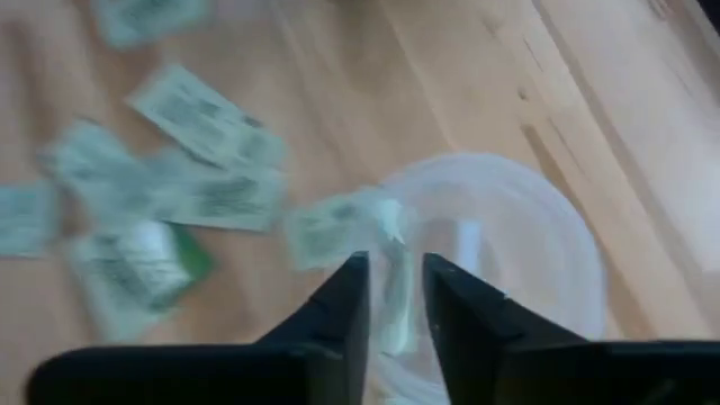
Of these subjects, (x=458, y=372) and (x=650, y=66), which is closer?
(x=458, y=372)

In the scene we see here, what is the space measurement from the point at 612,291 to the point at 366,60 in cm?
19.0

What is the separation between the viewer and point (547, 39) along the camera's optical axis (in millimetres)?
221

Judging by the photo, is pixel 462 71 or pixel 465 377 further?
pixel 462 71

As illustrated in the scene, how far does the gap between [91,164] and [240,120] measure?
87mm

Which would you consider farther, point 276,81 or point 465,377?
point 276,81

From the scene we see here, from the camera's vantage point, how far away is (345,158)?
0.207 m

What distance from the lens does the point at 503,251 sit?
0.195 meters

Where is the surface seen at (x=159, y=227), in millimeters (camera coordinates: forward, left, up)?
(197, 111, -13)

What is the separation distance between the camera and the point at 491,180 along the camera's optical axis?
20.3 centimetres

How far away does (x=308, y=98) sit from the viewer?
21.4 cm

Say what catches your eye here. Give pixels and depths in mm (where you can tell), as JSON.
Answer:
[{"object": "pale-green slip", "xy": [388, 231], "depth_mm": 195}, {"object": "clear bowl", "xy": [506, 236]}]

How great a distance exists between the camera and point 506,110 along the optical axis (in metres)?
0.213

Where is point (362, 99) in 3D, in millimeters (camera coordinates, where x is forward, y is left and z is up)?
(214, 0, 61)

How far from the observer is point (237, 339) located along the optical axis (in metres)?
0.190

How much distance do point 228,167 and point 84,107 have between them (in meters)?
0.094

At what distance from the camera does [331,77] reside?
216 millimetres

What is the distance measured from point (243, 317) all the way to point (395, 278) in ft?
0.271
